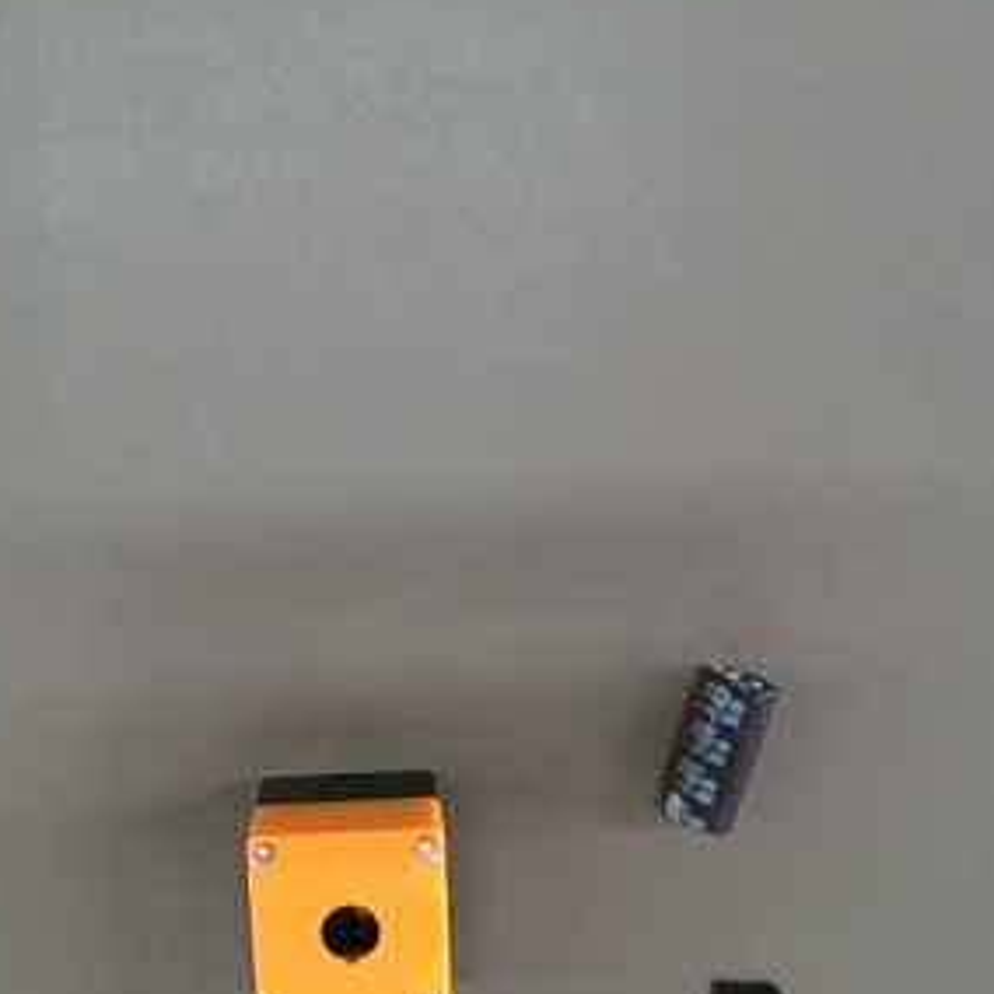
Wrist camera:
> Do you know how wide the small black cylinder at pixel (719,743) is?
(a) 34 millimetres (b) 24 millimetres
a
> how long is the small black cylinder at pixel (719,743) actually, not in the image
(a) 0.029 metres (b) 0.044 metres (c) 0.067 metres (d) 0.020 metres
c
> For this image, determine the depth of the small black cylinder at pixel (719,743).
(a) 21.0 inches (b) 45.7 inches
a
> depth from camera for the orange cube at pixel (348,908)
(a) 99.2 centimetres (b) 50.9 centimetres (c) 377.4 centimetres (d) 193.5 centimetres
b
